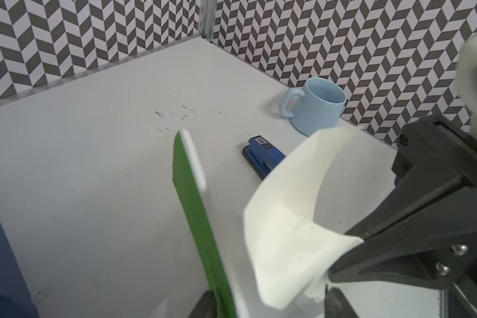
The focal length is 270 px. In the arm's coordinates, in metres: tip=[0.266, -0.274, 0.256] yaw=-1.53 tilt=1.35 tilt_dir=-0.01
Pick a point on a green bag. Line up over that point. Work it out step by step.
Green bag: at (194, 217)
Spot straight below the gripper: below the picture
Offset right in the picture ≈ -0.026 m
Offset up in the picture ≈ 0.020 m
Picture right, in the arm's axes = (cos(yaw), sin(yaw)) = (cos(-1.53), sin(-1.53)) = (0.041, -0.999)
Picture up, in the arm's axes = (-sin(yaw), cos(yaw)) = (0.999, 0.041)
Move = offset right · picture right + offset up · picture up = -0.026 · (0.041, -0.999) + 0.020 · (0.999, 0.041) = (0.019, 0.027) m
New position = tip + move = (0.266, -0.274) + (0.019, 0.027) = (0.285, -0.247) m
Length of the move = √(0.019² + 0.027²) = 0.033 m
Lined up to begin with (within 0.02 m)? 0.033 ≥ 0.02, so no
